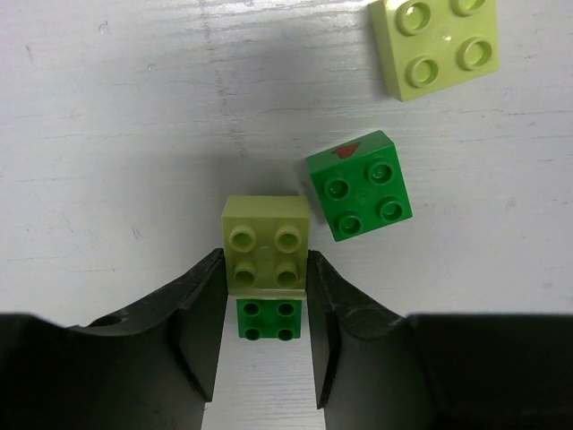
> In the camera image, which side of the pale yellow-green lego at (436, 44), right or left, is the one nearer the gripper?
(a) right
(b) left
b
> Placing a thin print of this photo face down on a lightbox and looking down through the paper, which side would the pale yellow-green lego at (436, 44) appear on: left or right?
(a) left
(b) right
a
